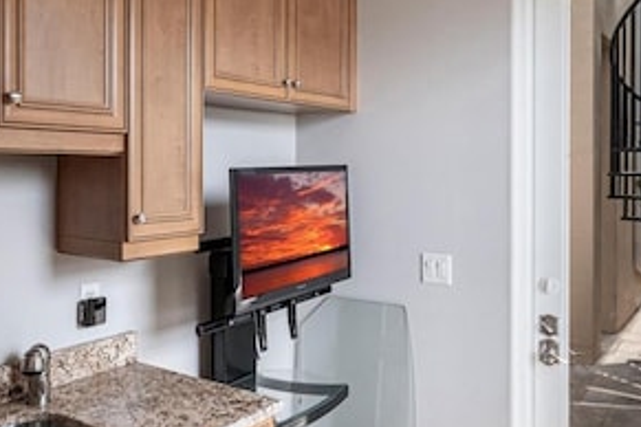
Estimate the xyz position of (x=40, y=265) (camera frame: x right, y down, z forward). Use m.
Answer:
(-0.84, 0.15, 1.92)

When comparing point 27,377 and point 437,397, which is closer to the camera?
point 27,377

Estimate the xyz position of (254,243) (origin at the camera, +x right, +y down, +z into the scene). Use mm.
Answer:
(-225, 95, 2170)

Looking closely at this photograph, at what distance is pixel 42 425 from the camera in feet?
5.68

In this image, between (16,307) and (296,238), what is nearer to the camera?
(16,307)

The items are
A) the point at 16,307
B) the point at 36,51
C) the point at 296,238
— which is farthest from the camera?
the point at 296,238

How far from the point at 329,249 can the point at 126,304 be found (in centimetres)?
80

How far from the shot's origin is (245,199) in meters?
2.12

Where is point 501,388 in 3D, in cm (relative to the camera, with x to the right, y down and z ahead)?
(67, 66, 258)

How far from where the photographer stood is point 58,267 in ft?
6.46

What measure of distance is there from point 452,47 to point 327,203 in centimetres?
79

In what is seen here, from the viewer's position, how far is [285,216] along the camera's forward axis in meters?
2.32

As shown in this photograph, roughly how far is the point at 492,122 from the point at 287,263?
95 cm

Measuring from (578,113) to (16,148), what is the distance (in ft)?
6.52

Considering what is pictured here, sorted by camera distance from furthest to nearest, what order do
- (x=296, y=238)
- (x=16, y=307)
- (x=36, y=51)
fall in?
(x=296, y=238) > (x=16, y=307) > (x=36, y=51)

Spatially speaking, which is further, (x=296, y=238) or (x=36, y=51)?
(x=296, y=238)

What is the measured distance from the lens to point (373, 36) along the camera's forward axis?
2.80m

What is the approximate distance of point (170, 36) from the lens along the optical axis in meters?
1.89

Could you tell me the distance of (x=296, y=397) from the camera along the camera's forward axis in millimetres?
2511

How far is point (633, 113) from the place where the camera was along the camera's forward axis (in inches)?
97.7

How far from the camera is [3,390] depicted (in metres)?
1.80

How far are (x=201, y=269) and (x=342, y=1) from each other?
125cm

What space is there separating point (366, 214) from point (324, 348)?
2.01 feet
